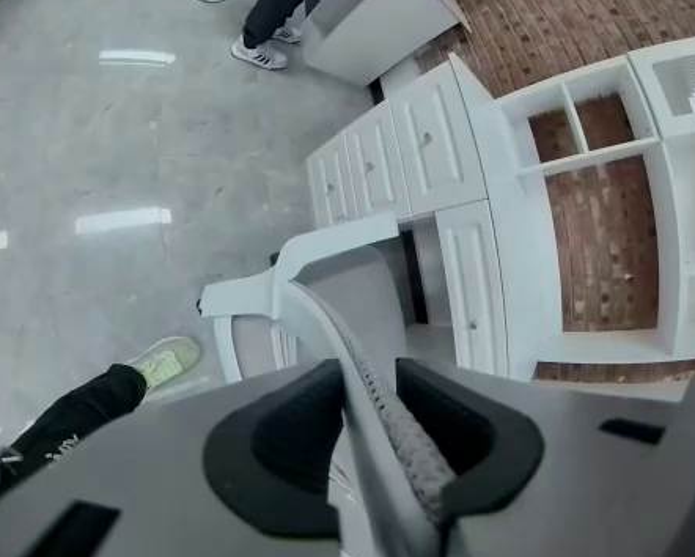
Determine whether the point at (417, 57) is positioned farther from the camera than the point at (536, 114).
yes
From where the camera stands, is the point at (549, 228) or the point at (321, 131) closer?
the point at (549, 228)
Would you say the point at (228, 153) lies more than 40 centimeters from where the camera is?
yes
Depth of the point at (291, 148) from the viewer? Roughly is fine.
around 92 centimeters
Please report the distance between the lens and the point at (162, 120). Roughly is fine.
around 60 centimeters
